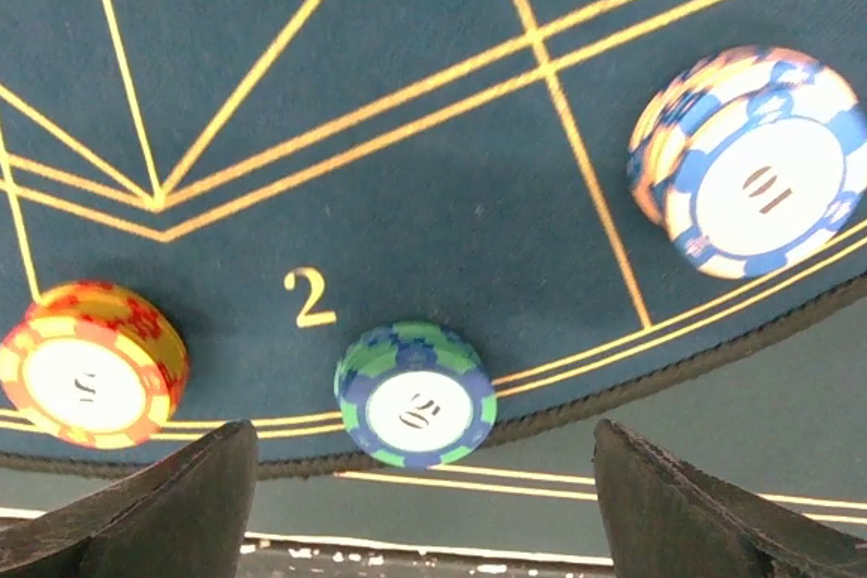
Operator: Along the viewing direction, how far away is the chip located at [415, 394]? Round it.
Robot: 16 cm
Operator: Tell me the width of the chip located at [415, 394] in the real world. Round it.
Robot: 4 cm
